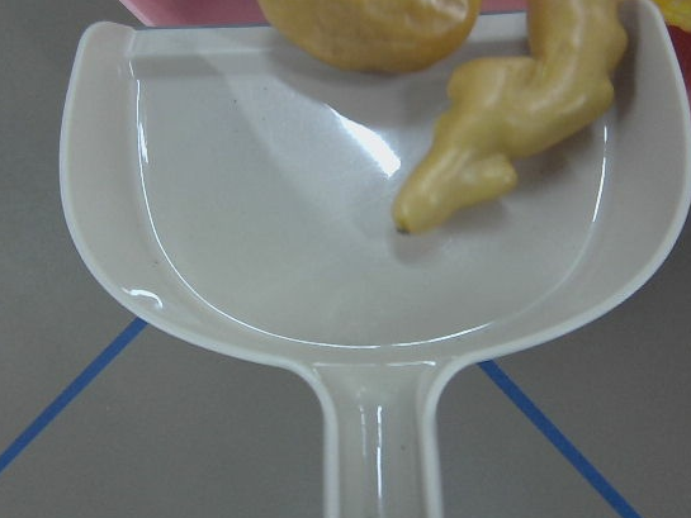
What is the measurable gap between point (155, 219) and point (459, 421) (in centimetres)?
28.5

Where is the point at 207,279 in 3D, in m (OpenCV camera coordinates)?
(-0.051, 0.007, 0.216)

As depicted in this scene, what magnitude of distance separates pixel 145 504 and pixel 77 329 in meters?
0.15

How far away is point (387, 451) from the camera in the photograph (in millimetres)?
154

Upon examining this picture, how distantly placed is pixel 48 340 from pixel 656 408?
45.1 centimetres

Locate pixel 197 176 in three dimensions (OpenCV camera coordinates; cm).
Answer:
(-5.7, -3.2, 22.8)

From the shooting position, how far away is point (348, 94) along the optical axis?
23.5cm

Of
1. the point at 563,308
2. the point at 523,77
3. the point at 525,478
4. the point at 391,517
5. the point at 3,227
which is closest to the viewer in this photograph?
the point at 391,517

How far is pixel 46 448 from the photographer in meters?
0.48

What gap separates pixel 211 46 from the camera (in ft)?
0.78

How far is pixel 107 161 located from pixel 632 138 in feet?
0.64

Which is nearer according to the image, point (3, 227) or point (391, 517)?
point (391, 517)

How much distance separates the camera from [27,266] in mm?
462

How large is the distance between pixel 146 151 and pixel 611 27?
0.18 m

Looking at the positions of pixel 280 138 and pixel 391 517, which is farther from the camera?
pixel 280 138

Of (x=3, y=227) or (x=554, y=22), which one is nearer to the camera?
(x=554, y=22)

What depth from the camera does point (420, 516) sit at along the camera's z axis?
0.485 ft

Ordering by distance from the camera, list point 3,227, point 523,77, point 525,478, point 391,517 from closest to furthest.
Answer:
point 391,517, point 523,77, point 525,478, point 3,227

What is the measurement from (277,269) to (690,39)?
32.2 centimetres

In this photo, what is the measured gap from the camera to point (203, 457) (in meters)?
0.46

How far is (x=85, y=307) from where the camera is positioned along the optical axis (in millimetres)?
459

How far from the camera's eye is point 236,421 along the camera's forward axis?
17.73 inches

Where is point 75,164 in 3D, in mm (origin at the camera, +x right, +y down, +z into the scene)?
(-92, -33, 200)
